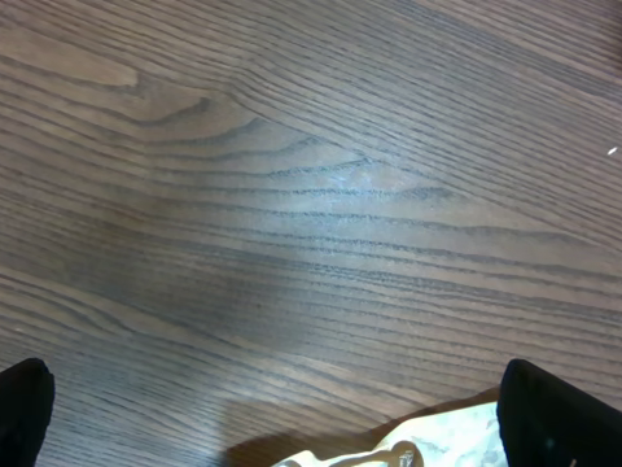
- how to center the jaws on the bag seen at column 438, row 435? left or right, up or down, how much
Answer in centimetres. Tell me briefly.
- 10.4 centimeters right and 15.3 centimeters down in the gripper frame.
